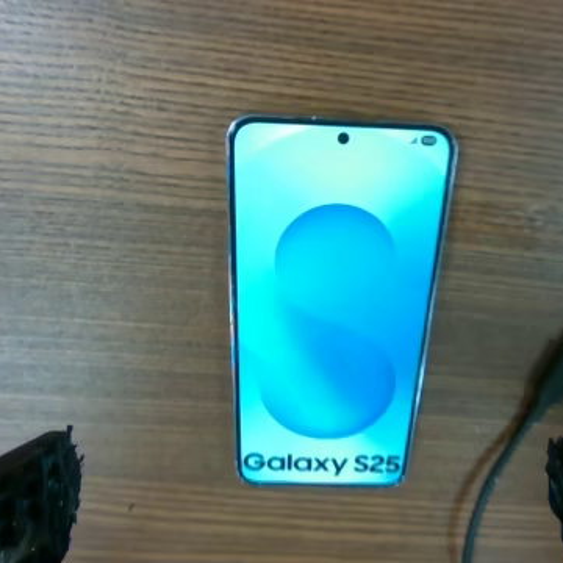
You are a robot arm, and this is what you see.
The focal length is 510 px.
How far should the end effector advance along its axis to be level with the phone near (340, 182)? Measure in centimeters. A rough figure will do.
Roughly 9 cm.
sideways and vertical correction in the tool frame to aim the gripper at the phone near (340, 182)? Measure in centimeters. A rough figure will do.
Right 1 cm and up 3 cm.
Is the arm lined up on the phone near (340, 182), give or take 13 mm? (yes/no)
no
